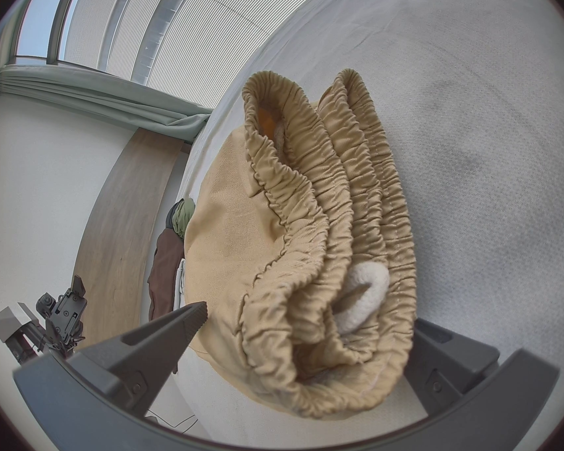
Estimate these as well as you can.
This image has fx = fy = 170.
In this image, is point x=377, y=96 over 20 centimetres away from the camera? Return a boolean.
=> False
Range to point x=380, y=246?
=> 6.3 centimetres
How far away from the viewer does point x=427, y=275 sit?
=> 5.3 centimetres
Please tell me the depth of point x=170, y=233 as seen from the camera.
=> 47.3 centimetres
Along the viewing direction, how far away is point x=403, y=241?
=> 6.2 centimetres
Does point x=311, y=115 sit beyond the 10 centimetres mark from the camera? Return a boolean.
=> False
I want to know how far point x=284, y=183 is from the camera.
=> 8.0 centimetres
